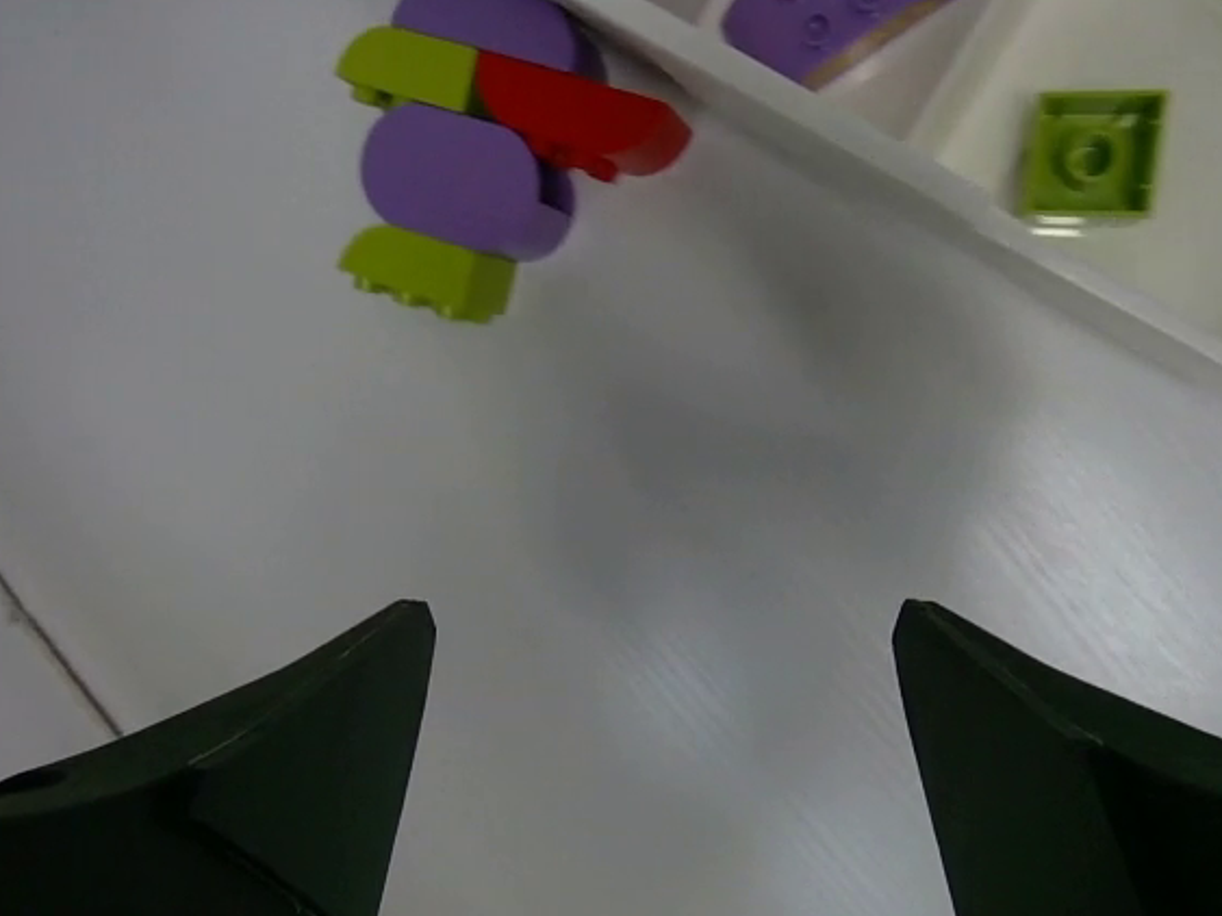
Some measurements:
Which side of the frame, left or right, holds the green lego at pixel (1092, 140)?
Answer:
Right
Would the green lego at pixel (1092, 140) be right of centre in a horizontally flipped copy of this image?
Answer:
No
